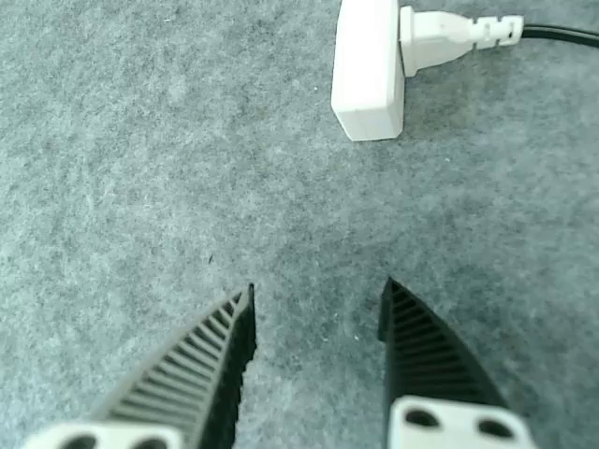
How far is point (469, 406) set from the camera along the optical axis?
0.076 metres

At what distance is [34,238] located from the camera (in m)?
0.188

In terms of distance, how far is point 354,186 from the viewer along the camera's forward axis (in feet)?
0.488

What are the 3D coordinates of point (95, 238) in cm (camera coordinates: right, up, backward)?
(-8.4, -0.5, -17.7)

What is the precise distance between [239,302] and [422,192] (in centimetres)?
7.1

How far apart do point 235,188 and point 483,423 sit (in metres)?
0.116

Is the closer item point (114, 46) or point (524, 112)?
point (524, 112)

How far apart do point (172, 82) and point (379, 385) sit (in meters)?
0.144

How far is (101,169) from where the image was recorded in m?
0.183

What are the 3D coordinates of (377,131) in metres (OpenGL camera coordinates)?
(0.027, 0.032, -0.142)

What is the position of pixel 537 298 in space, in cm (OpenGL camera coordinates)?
(7.2, -2.1, -12.7)

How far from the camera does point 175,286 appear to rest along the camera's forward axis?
0.163 meters

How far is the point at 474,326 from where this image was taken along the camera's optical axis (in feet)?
0.428

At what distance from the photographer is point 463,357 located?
9.2 centimetres

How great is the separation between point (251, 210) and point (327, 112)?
4.6cm

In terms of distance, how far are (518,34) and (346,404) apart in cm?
13.1

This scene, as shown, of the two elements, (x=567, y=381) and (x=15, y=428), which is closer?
(x=567, y=381)

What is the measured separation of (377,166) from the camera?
14.7 cm

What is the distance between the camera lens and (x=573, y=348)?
0.400 ft

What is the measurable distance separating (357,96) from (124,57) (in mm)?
120

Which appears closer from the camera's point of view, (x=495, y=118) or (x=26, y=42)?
(x=495, y=118)
